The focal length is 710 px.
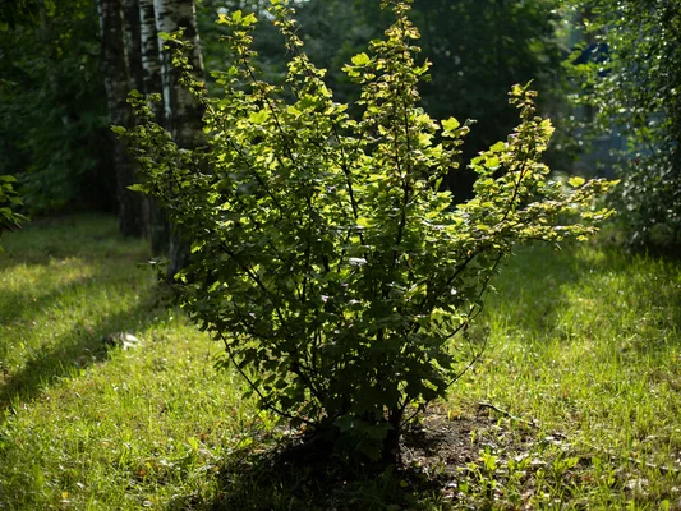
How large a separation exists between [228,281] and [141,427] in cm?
183

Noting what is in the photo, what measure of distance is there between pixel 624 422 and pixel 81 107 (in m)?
17.3

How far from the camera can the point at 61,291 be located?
978 cm

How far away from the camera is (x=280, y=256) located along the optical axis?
154 inches

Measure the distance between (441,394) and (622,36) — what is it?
874 cm

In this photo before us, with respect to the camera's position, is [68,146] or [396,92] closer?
[396,92]

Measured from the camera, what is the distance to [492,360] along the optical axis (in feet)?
19.9

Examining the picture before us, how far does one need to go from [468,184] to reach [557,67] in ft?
13.1

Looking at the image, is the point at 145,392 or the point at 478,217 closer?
the point at 478,217

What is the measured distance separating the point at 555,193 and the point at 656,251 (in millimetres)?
6678

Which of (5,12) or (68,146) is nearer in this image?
(5,12)

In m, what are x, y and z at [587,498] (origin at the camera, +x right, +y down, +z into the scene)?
(1.28, 1.27, 3.70)

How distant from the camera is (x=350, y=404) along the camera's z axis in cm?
407

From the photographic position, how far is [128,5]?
1270cm

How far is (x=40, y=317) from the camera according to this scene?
8.52 metres

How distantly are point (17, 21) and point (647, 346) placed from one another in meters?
5.50

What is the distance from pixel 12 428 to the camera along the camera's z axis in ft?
17.1

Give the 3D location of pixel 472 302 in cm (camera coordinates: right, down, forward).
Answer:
(71, 25, 385)

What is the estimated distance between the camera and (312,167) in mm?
3921

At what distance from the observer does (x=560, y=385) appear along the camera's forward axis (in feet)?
17.4

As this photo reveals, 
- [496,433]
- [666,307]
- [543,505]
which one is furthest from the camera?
[666,307]

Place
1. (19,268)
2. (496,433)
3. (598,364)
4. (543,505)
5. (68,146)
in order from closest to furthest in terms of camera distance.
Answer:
(543,505) < (496,433) < (598,364) < (19,268) < (68,146)

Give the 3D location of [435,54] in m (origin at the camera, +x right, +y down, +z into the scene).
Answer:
(2.50, -5.33, 18.77)
